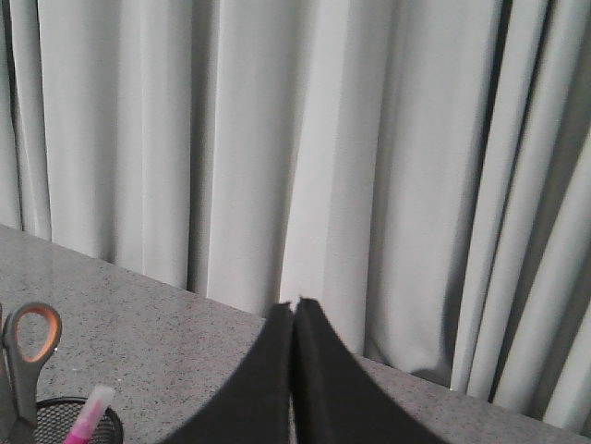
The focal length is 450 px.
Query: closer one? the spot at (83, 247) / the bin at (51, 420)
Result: bin at (51, 420)
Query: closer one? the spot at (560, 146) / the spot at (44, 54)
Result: spot at (560, 146)
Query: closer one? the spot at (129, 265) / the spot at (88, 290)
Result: spot at (88, 290)
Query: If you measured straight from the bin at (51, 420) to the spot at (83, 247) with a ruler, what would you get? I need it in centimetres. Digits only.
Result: 46.1
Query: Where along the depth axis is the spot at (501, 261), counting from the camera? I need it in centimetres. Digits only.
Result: 52.8
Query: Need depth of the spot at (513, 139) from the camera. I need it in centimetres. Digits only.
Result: 48.3
